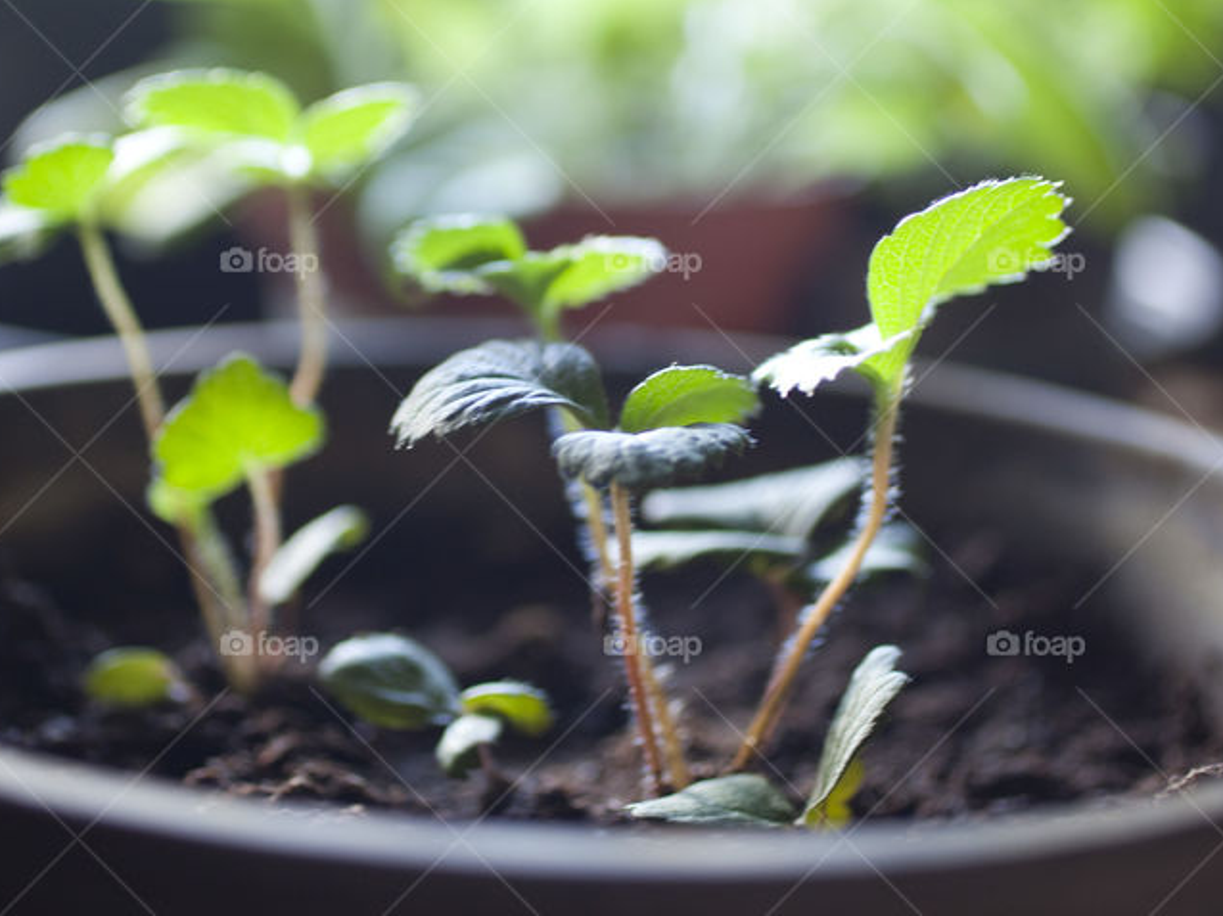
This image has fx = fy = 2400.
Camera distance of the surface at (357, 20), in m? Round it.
~0.46 meters.
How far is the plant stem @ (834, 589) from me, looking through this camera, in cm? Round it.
~25 centimeters.
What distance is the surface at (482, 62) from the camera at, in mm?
~468 millimeters.
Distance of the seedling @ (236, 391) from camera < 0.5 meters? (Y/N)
Y.
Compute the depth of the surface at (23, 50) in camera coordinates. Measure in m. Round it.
~0.47 meters.
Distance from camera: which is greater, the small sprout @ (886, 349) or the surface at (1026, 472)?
The surface at (1026, 472).
